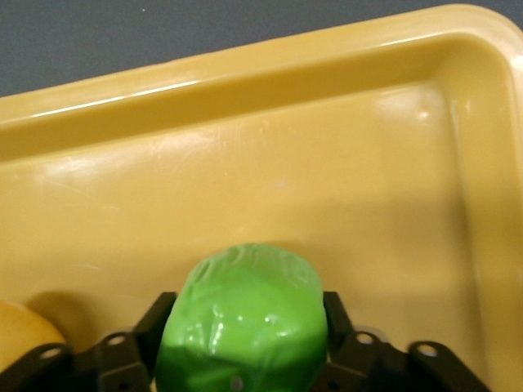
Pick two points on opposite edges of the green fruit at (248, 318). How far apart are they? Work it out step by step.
Real span ≈ 5.9 cm
Endpoints: (169, 318), (325, 318)
Span in pixels = 325 - 169 = 156 px
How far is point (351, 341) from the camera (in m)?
0.11
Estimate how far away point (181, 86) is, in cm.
14.6
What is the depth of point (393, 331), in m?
0.18
